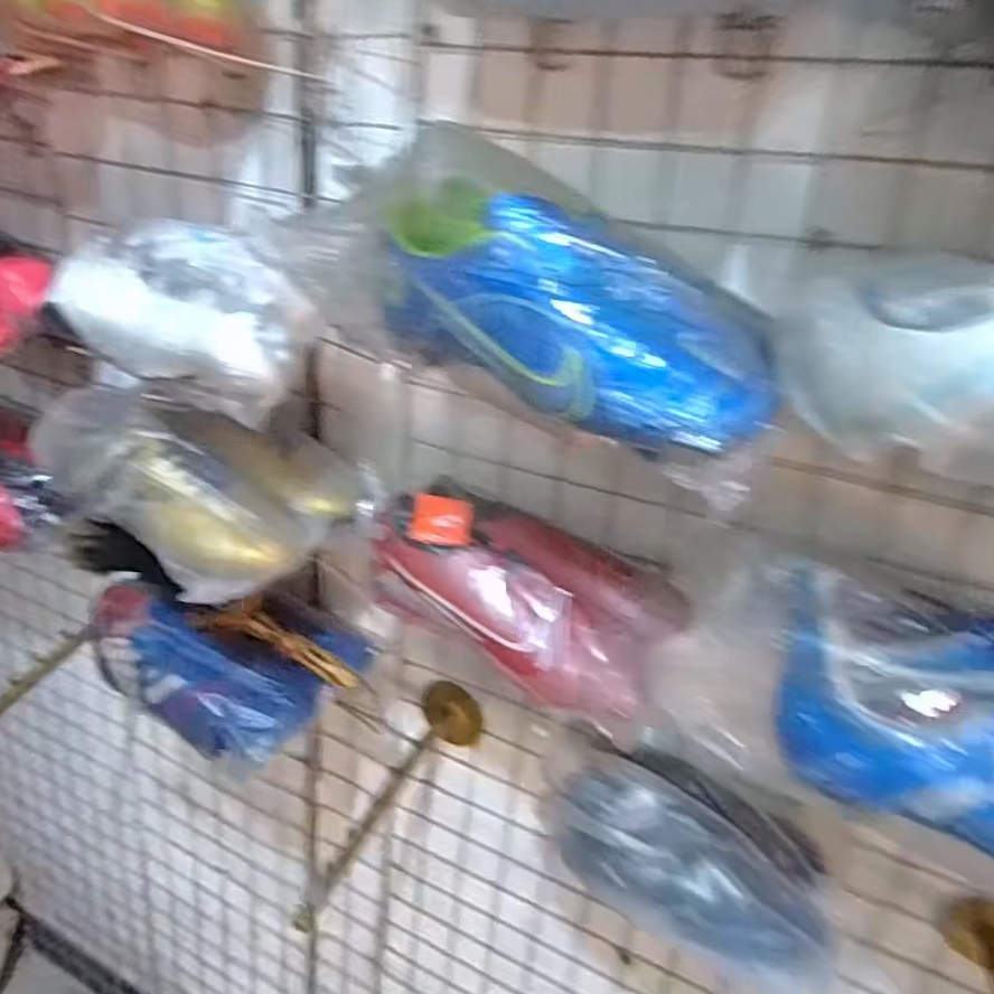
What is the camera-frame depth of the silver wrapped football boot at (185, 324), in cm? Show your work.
Edge pixels: (56, 266), (304, 367)
True size across the view ≈ 19.5 cm
Apparent size = √((304 - 56)² + (367 - 266)²) = 268 px
Focal length ≈ 740 px
Depth = focal length · true size / apparent size = 740 · 19.5 / 268 = 53.8 cm
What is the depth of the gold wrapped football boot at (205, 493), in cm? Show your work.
Edge pixels: (30, 431), (365, 520)
True size across the view ≈ 28.6 cm
Apparent size = √((365 - 30)² + (520 - 431)²) = 347 px
Depth = focal length · true size / apparent size = 740 · 28.6 / 347 = 61.0 cm
